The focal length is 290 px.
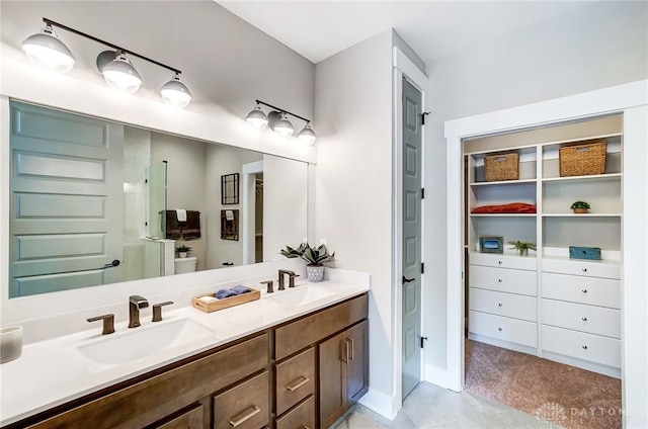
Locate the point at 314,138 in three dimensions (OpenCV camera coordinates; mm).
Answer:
(-78, -620, 2328)

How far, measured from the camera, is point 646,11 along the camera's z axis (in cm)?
164

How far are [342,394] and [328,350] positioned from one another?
1.17 feet

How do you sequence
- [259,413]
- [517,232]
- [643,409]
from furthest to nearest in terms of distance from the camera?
[517,232], [643,409], [259,413]

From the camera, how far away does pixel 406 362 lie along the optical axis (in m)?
2.21

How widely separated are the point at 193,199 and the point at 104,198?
45 cm

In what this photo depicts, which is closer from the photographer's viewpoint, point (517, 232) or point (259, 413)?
point (259, 413)

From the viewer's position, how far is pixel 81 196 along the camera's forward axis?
132cm

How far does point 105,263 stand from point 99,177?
413mm

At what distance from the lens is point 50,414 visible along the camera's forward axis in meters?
0.80

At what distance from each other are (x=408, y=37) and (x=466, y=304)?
9.14 ft

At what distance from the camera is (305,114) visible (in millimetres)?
2420

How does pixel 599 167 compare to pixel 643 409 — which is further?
pixel 599 167

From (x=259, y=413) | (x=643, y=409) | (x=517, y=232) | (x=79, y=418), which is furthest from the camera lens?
(x=517, y=232)

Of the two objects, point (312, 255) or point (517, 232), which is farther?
point (517, 232)

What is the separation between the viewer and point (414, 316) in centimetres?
234

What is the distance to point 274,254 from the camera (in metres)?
2.21

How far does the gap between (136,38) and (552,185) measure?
3775mm

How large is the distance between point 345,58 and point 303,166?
0.92 m

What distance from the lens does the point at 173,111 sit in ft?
5.21

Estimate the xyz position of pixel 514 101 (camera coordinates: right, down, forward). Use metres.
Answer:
(1.37, -0.81, 2.05)

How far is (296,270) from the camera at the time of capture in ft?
7.63

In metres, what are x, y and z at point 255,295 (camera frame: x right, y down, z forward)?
(-0.42, 0.50, 1.77)
